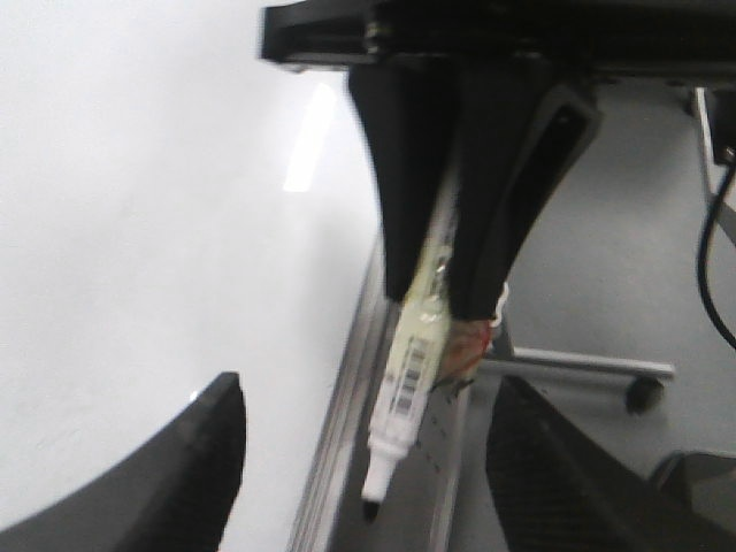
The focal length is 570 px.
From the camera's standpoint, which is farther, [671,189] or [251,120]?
[671,189]

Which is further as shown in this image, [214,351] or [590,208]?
[590,208]

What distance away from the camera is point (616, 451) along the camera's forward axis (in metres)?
1.032

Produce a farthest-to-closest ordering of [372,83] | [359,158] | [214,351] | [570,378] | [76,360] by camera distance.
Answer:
[570,378] → [359,158] → [214,351] → [76,360] → [372,83]

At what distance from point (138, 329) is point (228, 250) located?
5.7cm

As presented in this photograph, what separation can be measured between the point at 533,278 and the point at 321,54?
1160 millimetres

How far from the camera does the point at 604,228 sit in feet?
4.239

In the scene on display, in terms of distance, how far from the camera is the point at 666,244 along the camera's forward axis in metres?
1.235

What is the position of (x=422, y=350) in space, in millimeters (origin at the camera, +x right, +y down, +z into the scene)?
(15, 27, 159)

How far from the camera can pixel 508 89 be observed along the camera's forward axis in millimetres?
134

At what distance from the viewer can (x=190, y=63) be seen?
12.36 inches

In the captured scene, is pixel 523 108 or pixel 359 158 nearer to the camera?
pixel 523 108

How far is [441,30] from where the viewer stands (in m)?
0.135

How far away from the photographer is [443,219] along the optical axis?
159 millimetres

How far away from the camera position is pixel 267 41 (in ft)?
0.600

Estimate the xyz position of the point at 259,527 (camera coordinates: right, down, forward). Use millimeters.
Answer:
(-47, 118, 245)

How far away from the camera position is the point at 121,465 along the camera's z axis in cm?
7.6

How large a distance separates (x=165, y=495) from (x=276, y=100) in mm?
290

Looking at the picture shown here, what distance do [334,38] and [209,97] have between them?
0.168 metres

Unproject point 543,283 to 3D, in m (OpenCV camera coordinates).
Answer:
(0.384, 0.067, 1.249)

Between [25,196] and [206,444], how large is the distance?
21.7 centimetres

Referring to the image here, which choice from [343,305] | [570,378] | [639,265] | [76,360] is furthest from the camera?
[639,265]

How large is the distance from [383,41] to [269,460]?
0.627ft
